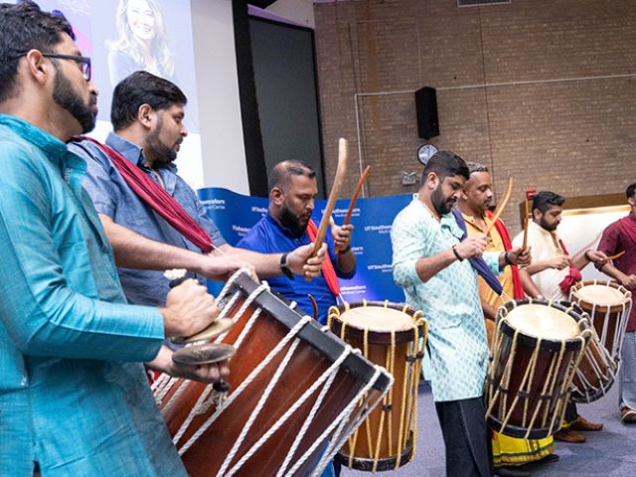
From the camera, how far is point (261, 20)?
29.4ft

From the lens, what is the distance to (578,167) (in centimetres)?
1085

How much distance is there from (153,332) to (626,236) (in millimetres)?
5284

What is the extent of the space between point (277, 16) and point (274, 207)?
6.68 m

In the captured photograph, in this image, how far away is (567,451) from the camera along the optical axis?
4.65 metres

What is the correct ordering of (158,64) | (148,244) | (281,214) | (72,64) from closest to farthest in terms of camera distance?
1. (72,64)
2. (148,244)
3. (281,214)
4. (158,64)

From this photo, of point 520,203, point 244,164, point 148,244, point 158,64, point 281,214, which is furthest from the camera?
point 520,203

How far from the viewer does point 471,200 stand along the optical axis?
422cm

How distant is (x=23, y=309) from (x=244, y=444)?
1.80ft

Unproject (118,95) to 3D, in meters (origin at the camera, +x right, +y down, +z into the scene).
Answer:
(-0.59, -0.42, 2.17)

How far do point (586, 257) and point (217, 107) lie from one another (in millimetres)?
3451

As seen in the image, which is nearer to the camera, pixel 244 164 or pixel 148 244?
pixel 148 244

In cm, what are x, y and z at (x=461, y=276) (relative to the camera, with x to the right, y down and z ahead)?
(64, 17, 328)

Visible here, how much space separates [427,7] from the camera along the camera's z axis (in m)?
10.8

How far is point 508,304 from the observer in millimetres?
3357

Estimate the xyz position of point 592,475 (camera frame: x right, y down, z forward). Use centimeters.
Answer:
(152, 131, 409)

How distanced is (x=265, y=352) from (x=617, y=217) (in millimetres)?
10089

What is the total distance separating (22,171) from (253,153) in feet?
20.0

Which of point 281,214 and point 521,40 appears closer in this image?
point 281,214

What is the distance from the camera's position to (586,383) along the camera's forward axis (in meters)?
4.25

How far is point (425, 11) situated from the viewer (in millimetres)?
10778

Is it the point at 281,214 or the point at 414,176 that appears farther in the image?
the point at 414,176

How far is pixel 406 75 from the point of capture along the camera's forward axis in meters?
10.7
